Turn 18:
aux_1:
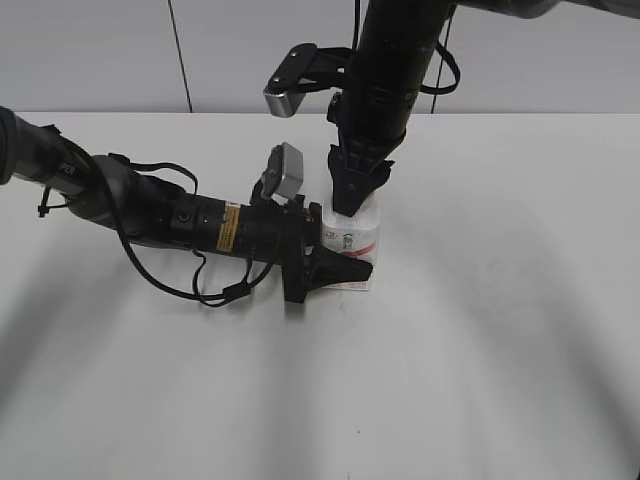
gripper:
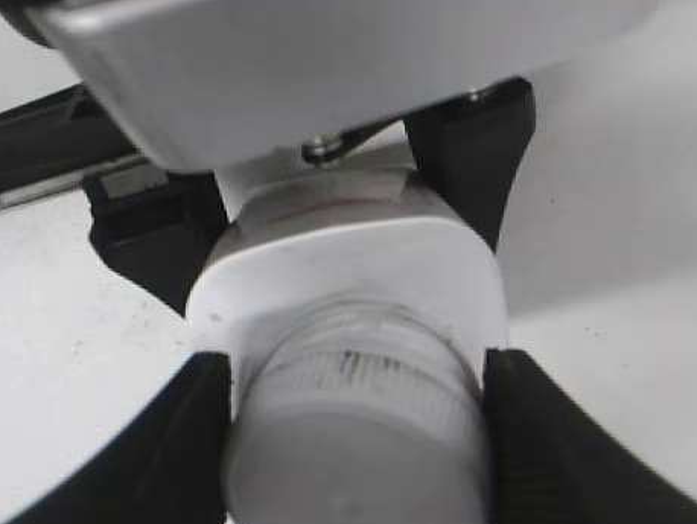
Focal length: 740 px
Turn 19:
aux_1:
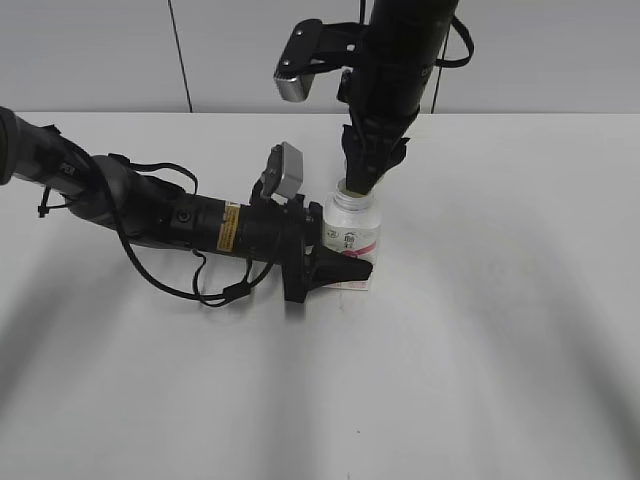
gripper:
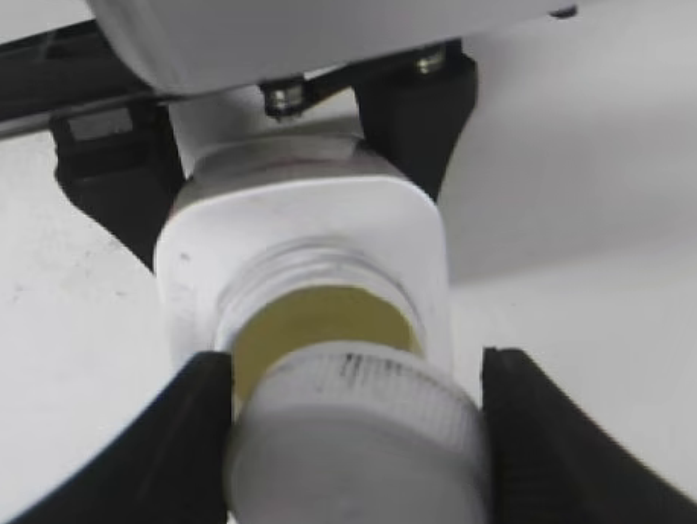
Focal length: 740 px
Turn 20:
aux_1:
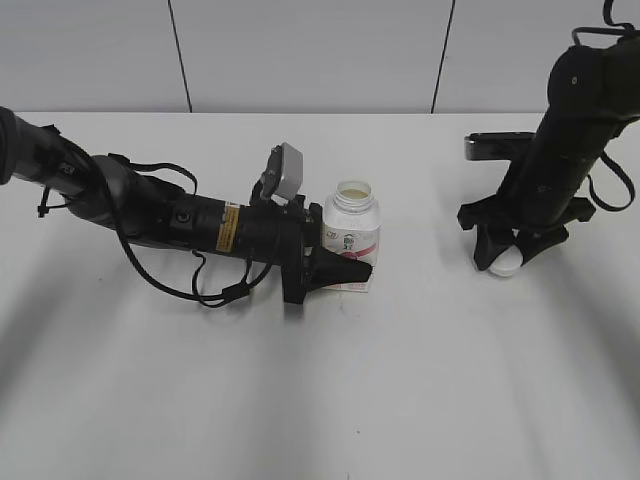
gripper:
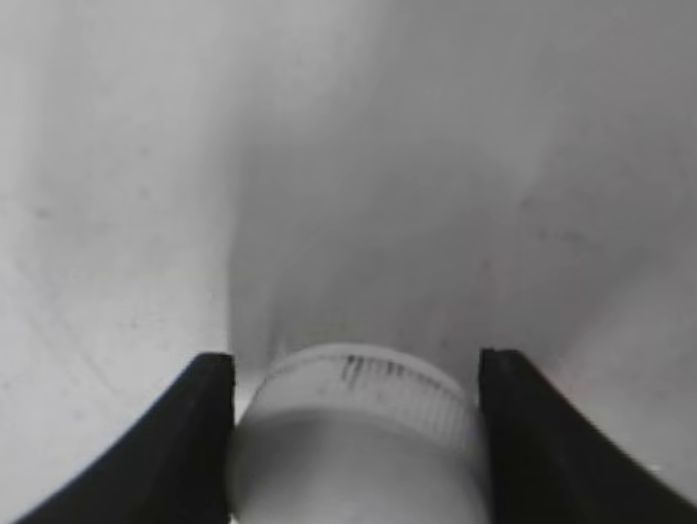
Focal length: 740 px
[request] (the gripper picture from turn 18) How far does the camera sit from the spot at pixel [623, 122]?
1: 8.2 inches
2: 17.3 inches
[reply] 1: 8.2 inches
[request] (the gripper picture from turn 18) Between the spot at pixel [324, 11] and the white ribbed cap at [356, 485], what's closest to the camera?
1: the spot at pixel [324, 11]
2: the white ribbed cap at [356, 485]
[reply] 1: the spot at pixel [324, 11]
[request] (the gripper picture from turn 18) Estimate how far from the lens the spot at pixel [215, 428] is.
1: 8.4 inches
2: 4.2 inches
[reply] 2: 4.2 inches
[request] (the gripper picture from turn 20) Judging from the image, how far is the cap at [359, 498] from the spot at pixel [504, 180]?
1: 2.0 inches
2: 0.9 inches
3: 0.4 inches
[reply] 1: 2.0 inches
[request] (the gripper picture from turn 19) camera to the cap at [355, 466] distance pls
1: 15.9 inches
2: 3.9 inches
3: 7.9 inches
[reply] 2: 3.9 inches
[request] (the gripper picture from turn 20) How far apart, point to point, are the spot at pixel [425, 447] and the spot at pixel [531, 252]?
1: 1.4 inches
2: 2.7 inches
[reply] 1: 1.4 inches
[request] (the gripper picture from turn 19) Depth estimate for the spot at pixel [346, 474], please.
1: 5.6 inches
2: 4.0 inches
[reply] 2: 4.0 inches
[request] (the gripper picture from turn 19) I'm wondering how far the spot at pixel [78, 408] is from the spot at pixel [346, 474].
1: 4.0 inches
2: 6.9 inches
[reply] 2: 6.9 inches
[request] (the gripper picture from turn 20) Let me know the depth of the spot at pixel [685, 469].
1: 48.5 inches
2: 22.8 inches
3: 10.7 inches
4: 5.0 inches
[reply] 4: 5.0 inches
